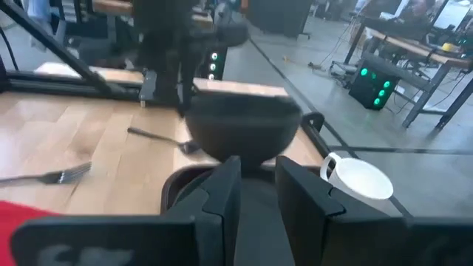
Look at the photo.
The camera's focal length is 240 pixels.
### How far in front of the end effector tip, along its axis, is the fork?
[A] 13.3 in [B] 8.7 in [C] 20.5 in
B

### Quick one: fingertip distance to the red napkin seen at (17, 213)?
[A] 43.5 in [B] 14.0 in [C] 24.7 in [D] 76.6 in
B

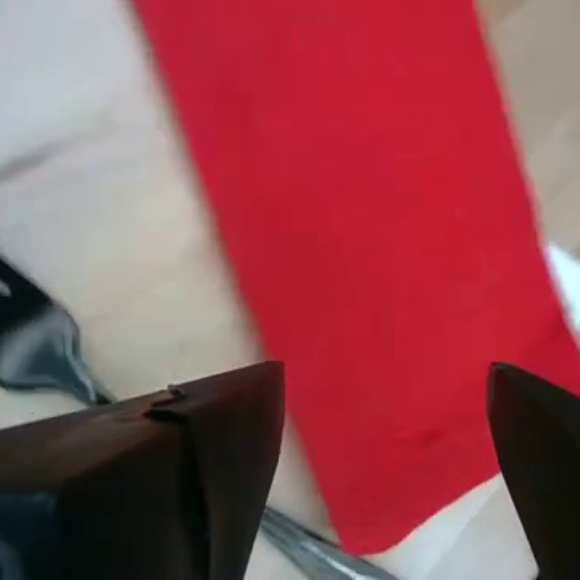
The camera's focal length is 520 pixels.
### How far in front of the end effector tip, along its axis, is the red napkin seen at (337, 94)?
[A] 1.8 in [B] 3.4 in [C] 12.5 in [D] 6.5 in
B

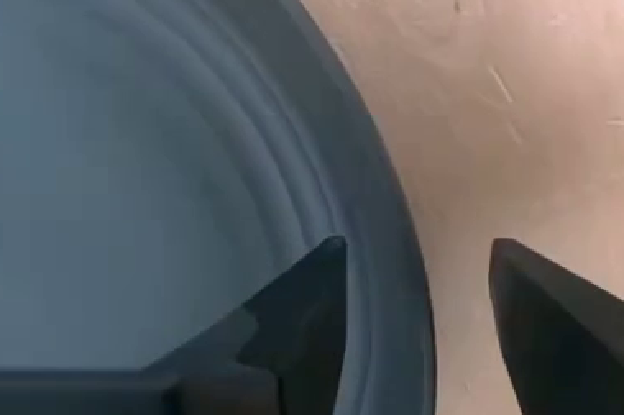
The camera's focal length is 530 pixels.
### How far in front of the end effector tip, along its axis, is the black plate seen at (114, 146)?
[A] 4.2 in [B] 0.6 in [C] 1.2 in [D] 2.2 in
C

